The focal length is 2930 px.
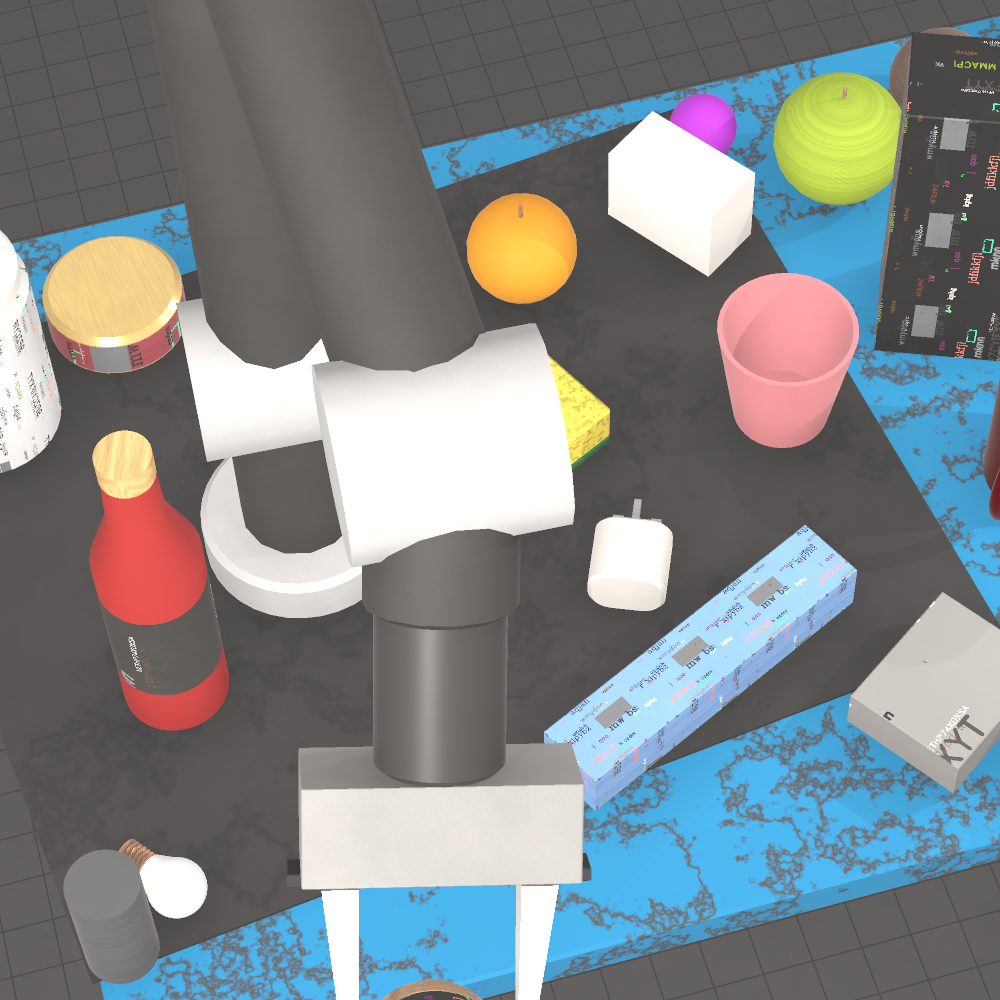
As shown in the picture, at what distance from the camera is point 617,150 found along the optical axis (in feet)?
5.885

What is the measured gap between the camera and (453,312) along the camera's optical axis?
1218 mm

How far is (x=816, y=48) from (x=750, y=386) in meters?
1.288

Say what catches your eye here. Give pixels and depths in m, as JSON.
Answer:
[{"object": "cylinder", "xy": [112, 916], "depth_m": 1.499}, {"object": "can", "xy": [114, 304], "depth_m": 1.771}]

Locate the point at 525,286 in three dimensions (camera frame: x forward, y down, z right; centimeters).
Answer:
(176.9, -12.9, 1.5)

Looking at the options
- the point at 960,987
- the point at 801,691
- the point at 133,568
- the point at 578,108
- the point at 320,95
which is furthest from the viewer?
the point at 578,108

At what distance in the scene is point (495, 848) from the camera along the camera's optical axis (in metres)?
1.262

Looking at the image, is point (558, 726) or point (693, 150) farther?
point (693, 150)

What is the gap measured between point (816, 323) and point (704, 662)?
235 mm

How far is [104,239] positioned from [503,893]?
0.492m

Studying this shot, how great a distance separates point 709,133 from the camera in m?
1.833

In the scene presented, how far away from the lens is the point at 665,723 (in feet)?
5.254

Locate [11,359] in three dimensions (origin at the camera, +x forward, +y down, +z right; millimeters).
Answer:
(1667, -80, -278)

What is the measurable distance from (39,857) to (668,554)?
3.083 feet

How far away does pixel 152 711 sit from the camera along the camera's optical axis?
5.358 feet

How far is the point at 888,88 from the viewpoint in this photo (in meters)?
1.899

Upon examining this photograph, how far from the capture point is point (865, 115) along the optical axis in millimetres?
1790

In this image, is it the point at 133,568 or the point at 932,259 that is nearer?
the point at 133,568
